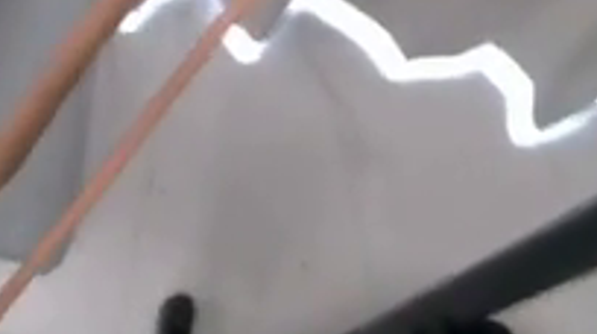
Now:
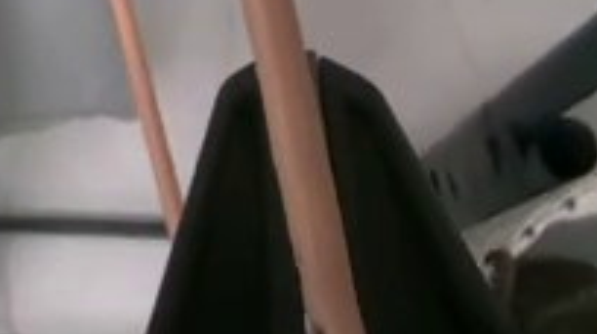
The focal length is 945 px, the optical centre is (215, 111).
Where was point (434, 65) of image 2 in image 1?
[334, 274]
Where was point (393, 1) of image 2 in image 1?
[306, 203]
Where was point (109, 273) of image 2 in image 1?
out of view
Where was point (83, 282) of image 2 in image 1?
out of view
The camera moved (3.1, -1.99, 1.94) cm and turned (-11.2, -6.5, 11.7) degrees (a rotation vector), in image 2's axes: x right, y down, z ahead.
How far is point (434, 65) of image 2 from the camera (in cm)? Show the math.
Same point in image 1: (334, 274)
Lens distortion: small
Without the rotation = (334, 274) rotated by (11.2, 6.5, -11.7) degrees = (455, 52)
Shift in x = 455 - 434 = 21 px
Pixels from centre = 455 - 215 = 240 px
Depth = (focal length × move right - pixels from centre × move ahead) / shift = (945 × 3.1 - 240 × 1.94) / 21 = (2929.5 - 465.6) / 21 = 2463.9 / 21 = 117.3 cm
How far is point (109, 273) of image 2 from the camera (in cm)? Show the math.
Same point in image 1: out of view, so can't triangulate
Depth ≈ 107.2 cm
